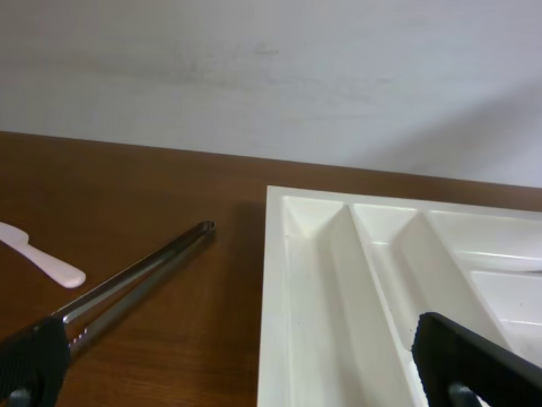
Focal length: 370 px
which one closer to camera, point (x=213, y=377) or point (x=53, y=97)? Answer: The nearer one is point (x=213, y=377).
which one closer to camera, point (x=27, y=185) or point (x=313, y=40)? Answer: The nearer one is point (x=27, y=185).
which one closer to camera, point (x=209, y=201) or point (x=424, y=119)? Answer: The nearer one is point (x=209, y=201).
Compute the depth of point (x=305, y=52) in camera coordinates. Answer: Looks like 546mm.
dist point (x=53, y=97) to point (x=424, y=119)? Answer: 602mm or so.
